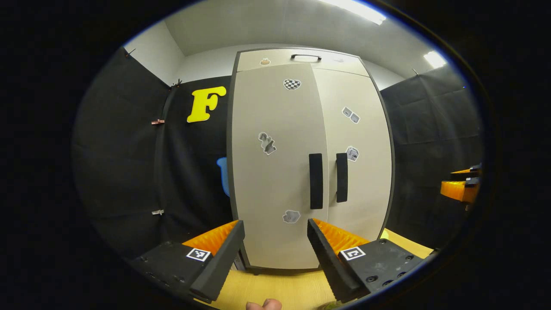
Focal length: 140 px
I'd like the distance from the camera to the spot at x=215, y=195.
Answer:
79.2 cm
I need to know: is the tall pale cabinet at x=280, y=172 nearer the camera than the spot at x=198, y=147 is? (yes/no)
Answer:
Yes
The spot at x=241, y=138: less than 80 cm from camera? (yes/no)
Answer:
Yes
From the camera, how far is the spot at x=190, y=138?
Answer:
78.9 cm
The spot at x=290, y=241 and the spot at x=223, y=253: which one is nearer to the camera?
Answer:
The spot at x=223, y=253
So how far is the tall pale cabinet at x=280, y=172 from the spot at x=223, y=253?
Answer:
27.4 cm
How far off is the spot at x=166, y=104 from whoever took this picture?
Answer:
73.6 cm
